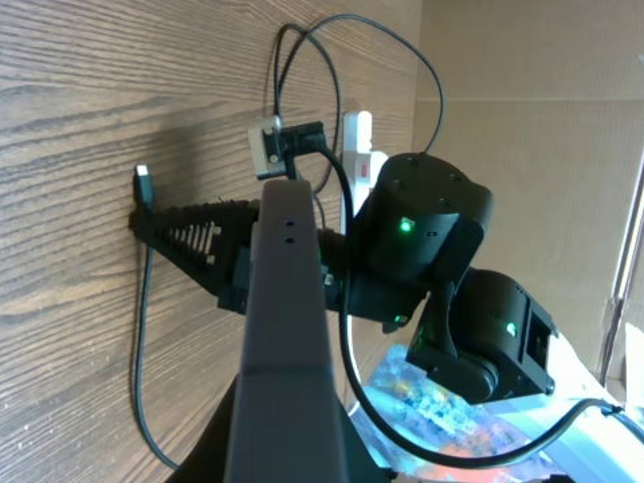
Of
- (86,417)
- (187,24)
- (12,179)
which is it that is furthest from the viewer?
(187,24)

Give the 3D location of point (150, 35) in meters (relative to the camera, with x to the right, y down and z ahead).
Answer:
(-0.124, -0.150, 0.307)

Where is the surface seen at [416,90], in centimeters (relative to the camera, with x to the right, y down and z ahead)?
(20.7, -33.3, 97.8)

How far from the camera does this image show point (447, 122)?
981 mm

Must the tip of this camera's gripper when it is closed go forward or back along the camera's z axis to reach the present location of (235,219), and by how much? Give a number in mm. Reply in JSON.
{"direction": "forward", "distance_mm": 196}

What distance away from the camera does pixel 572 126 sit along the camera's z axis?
0.889 meters

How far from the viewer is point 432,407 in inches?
46.17

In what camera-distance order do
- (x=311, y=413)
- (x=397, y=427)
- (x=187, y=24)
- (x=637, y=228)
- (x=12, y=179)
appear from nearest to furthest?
(x=311, y=413)
(x=12, y=179)
(x=187, y=24)
(x=637, y=228)
(x=397, y=427)

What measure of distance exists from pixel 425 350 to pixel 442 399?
969mm

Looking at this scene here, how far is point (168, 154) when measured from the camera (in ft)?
1.110

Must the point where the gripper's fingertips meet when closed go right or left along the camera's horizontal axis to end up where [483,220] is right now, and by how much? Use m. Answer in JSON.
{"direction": "right", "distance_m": 0.098}

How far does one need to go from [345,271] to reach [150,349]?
0.586 feet

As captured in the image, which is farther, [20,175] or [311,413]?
[20,175]

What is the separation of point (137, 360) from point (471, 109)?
0.862 m

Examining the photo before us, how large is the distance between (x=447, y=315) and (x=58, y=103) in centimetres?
27.4

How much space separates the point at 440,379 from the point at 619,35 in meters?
0.851

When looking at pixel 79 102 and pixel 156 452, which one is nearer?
pixel 79 102

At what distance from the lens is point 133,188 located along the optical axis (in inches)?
12.23

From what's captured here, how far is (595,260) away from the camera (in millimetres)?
922

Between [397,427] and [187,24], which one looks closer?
[187,24]

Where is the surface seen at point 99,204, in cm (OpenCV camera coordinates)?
(-15.1, -2.5, 28.6)

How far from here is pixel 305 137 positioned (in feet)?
0.952

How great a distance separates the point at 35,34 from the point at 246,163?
0.732 feet

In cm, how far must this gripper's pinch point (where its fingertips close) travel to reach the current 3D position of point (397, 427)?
124.5

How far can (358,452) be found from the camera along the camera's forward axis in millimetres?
63

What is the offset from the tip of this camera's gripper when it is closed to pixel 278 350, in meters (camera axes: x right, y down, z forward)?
(0.000, -0.014, -0.017)

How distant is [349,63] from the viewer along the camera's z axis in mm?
633
